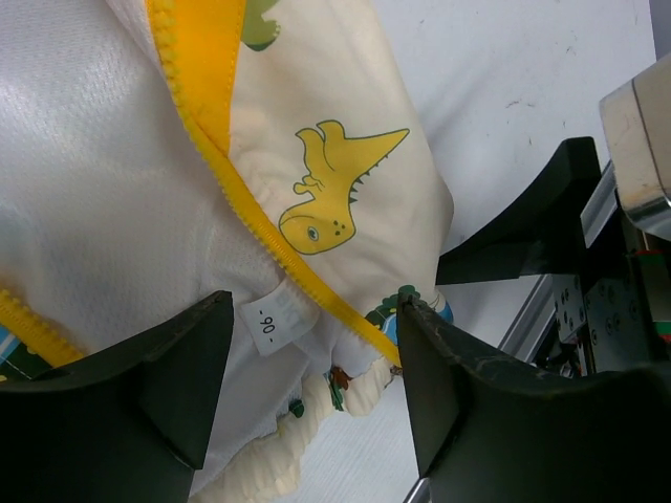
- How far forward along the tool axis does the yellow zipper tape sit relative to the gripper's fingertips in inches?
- 0.8 inches from the fingertips.
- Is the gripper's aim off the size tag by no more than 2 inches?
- yes
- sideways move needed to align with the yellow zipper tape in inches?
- About 0.9 inches left.
